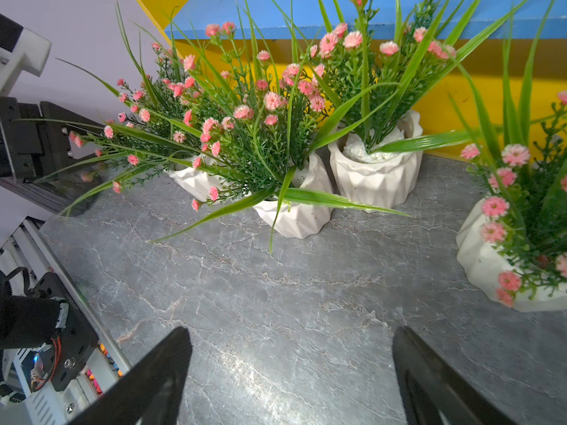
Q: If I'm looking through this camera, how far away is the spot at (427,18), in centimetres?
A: Approx. 15.4 centimetres
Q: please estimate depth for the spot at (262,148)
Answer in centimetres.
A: Approx. 17.9 centimetres
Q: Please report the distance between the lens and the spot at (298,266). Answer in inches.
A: Approx. 11.1 inches
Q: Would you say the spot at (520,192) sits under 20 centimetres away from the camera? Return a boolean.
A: True
